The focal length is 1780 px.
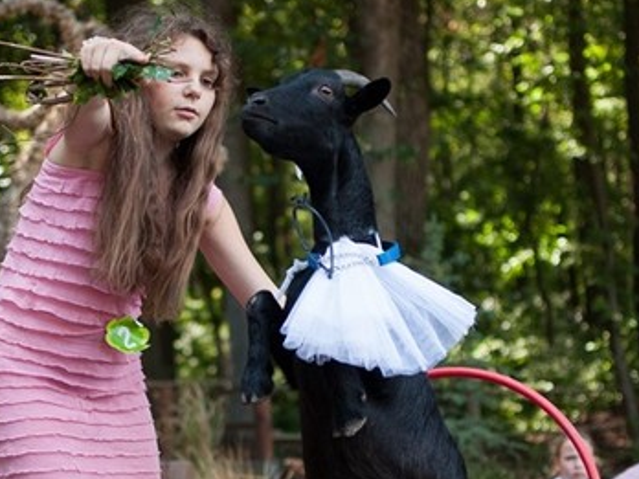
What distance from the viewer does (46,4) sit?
373 inches

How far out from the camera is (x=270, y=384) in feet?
13.0

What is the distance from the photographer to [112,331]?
3.78 m

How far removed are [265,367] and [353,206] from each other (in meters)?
0.47

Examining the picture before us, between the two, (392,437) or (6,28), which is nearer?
(392,437)

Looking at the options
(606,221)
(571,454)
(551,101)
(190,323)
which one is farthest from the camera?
(190,323)

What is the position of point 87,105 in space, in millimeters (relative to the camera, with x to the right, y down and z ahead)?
(-484, -279, 3706)

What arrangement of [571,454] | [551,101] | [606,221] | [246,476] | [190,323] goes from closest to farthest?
[571,454], [246,476], [606,221], [551,101], [190,323]

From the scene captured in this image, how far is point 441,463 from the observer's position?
4052 mm

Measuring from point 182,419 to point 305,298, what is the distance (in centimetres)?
708

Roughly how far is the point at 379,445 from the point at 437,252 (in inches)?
323

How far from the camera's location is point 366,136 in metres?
11.3

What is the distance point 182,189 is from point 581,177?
14811 millimetres

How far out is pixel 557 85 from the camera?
16.5 metres

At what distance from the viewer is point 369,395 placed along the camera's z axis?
13.2 feet

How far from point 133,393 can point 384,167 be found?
24.4ft

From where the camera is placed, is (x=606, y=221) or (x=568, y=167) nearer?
(x=606, y=221)

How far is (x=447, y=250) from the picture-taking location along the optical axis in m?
18.2

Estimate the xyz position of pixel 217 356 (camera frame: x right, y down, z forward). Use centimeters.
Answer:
(-127, 147, 2230)

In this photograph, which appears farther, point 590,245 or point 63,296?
point 590,245

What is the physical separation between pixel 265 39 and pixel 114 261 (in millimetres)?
12212

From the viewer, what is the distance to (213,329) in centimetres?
2159

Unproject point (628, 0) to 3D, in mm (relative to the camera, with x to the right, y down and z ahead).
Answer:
(2620, -2021, 15111)
